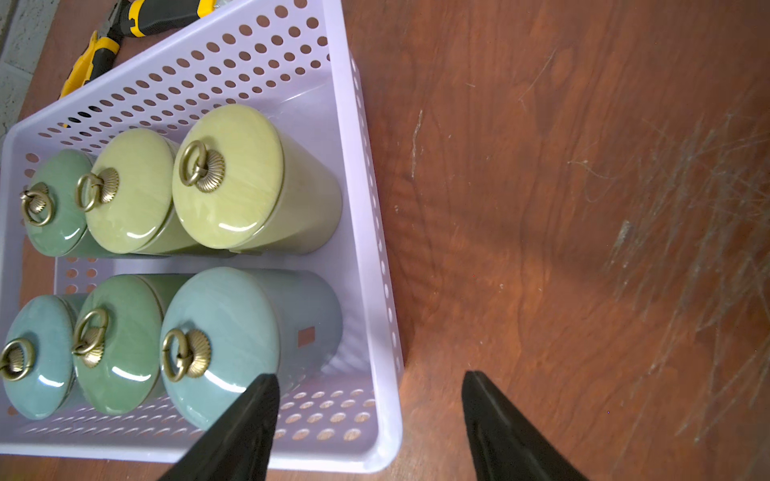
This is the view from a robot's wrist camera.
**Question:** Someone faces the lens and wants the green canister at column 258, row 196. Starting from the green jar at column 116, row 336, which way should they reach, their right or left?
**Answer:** left

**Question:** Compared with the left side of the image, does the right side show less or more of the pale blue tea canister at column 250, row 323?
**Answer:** less

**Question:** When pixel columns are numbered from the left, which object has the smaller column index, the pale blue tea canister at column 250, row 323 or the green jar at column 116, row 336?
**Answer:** the green jar

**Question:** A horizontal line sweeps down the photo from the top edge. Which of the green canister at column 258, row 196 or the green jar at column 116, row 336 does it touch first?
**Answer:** the green canister

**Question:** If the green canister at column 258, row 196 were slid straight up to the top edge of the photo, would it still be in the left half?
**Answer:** yes

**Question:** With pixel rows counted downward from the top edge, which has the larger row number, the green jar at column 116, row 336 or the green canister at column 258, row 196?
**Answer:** the green jar

